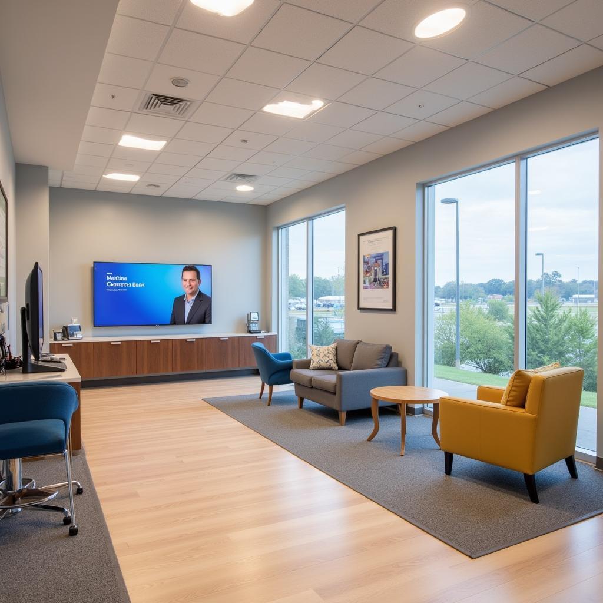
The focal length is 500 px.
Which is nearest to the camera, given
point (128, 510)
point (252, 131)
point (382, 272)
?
point (128, 510)

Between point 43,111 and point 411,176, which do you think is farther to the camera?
point 411,176

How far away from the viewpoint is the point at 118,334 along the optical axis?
8211mm

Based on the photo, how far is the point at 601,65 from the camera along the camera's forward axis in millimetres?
3795

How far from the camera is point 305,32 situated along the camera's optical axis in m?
3.33

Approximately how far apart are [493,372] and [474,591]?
119 inches

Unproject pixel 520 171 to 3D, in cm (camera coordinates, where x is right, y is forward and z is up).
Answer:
(205, 466, 122)

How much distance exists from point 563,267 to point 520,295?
46 centimetres

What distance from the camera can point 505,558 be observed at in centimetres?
256

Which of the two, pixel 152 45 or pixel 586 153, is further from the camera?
pixel 586 153

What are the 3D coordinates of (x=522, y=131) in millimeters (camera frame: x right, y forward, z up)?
(1982, 4488, 1527)

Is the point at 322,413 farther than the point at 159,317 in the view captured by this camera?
No

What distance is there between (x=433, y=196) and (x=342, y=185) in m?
1.68

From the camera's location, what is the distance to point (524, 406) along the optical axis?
3.35 meters

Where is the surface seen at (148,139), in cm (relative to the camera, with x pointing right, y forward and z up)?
(-169, 554, 179)

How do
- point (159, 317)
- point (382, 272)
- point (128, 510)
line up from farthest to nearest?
point (159, 317)
point (382, 272)
point (128, 510)

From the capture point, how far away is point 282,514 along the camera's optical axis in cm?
311

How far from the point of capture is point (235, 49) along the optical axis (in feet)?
11.6

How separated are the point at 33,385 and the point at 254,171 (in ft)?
15.5

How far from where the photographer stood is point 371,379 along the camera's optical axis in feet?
18.3

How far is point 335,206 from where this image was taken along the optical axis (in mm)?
7352

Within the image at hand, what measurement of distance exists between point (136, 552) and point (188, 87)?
347 cm

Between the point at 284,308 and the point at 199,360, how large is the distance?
1860mm
